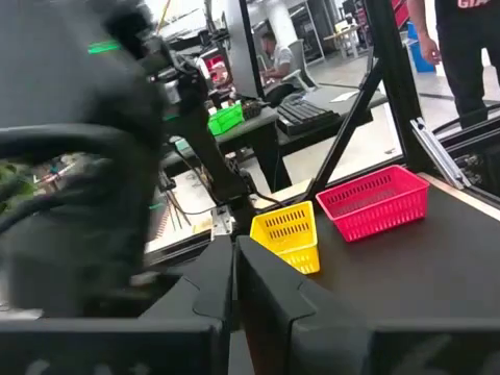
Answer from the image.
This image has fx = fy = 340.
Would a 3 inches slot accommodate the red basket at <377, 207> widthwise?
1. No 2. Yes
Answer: 1.
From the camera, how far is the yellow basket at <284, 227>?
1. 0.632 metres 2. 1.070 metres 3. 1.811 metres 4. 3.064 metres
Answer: 1.
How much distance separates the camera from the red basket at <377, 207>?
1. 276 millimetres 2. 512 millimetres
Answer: 2.
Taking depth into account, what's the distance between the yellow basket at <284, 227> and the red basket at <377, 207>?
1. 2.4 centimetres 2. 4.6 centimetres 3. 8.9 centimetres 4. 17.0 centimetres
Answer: 4.
